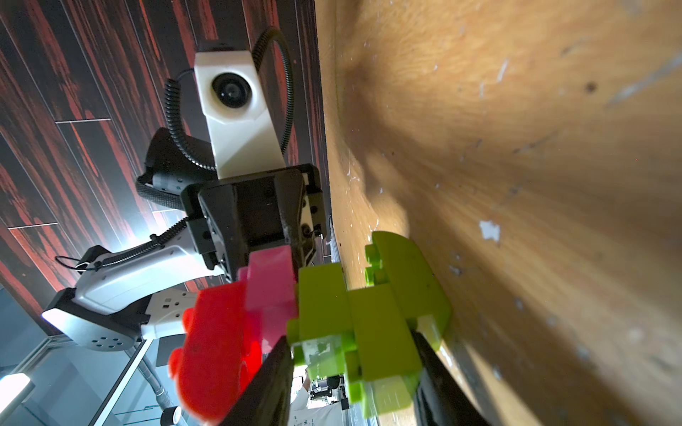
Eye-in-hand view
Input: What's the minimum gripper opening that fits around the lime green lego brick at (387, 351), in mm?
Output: I'd say 18 mm.
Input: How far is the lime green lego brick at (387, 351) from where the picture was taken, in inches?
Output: It's 2.9 in away.
